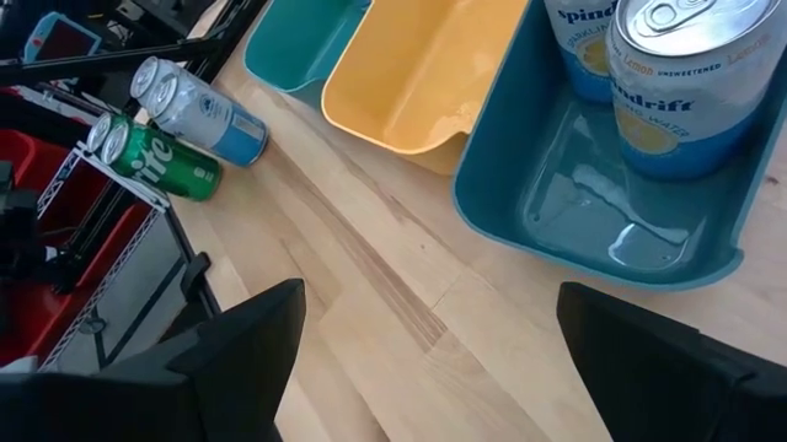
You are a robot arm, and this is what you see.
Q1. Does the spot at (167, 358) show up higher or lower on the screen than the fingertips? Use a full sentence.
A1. In the picture, the spot at (167, 358) appears lower than the fingertips.

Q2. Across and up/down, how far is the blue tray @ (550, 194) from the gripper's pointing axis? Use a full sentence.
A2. The sideways and vertical offset from the gripper's axis to the blue tray @ (550, 194) is 102 mm to the right and 25 mm down.

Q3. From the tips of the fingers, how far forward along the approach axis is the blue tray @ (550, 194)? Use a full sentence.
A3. The forward distance from the fingertips along the approach axis to the blue tray @ (550, 194) is 181 mm.

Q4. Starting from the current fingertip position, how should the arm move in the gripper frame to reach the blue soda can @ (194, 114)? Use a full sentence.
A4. The hand-frame displacement from the fingertips to the blue soda can @ (194, 114) is 224 mm to the left, 17 mm up and 339 mm forward.

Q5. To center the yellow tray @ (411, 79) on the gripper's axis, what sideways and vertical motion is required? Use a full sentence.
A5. Aligning the claw with the yellow tray @ (411, 79) in the gripper's own frame takes 5 mm to the right and 52 mm up.

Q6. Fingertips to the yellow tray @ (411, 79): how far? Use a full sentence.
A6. The yellow tray @ (411, 79) lies roughly 322 mm from the fingertips.

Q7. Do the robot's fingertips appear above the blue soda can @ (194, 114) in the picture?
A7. No.

